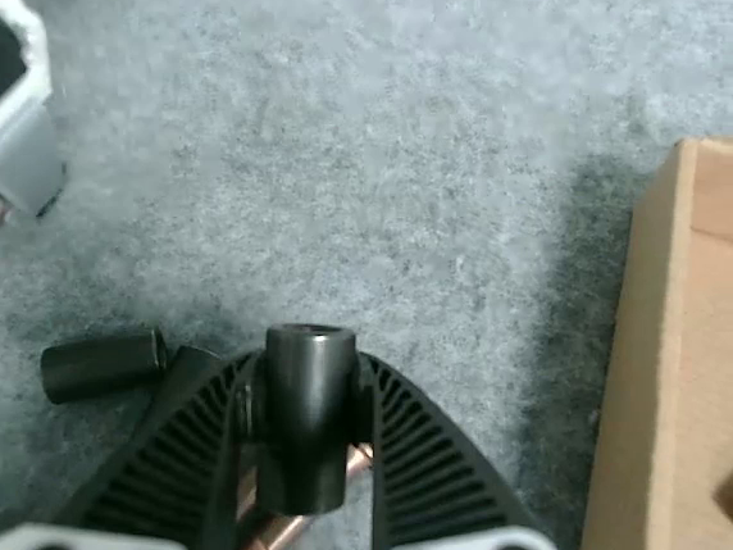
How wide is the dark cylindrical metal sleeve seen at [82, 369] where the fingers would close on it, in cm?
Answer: 1.6 cm
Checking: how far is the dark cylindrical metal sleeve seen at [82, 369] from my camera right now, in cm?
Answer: 17.0 cm
